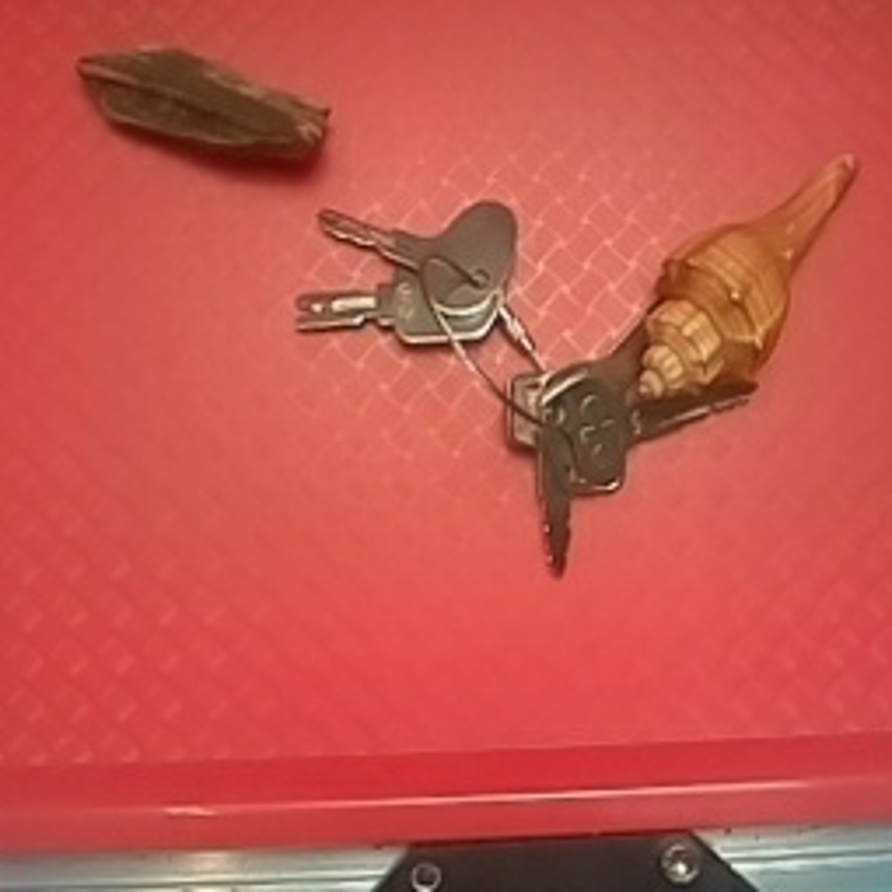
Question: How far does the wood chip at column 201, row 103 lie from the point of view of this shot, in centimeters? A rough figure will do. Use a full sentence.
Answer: The estimated depth of the wood chip at column 201, row 103 from the camera is 29 cm.

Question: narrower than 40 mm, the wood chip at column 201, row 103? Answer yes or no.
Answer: Yes

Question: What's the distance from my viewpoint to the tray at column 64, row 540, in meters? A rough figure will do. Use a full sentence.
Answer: The range from the camera to the tray at column 64, row 540 is 0.30 m.

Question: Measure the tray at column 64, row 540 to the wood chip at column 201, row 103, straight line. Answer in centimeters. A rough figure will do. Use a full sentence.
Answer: Between the tray at column 64, row 540 and the wood chip at column 201, row 103, the distance is 12 cm.

